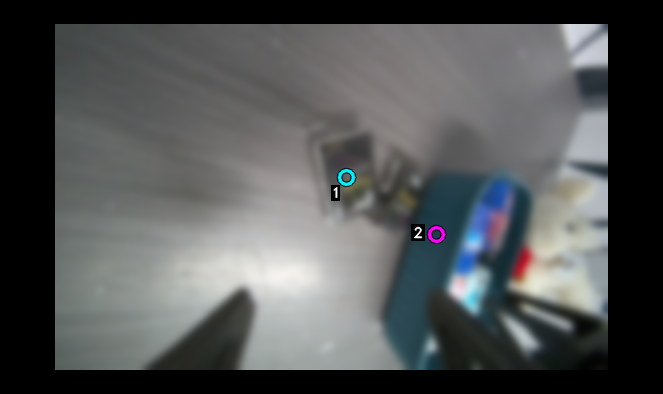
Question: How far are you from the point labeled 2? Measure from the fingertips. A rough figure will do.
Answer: 6in

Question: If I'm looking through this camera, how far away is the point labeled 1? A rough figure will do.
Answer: 6in

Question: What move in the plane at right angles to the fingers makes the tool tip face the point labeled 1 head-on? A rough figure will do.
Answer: right: 0in, up: 1in

